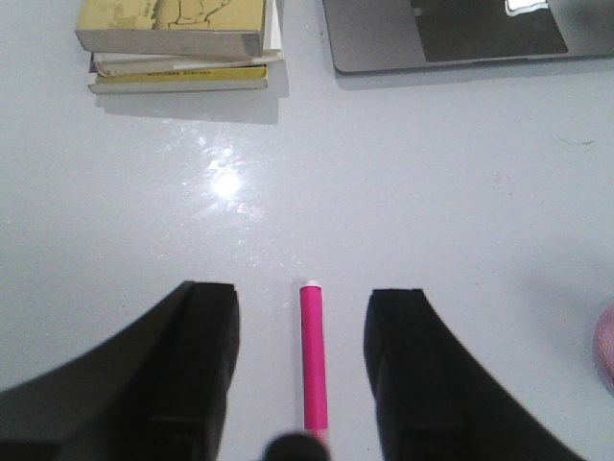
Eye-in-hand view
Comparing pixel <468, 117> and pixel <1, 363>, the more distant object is pixel <468, 117>.
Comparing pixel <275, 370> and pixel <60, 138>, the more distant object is pixel <60, 138>.
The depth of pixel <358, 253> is 0.364 m.
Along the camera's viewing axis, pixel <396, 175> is 0.392 m out.
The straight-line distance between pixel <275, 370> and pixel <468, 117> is 0.268 m.
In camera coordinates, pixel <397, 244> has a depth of 0.368 m.
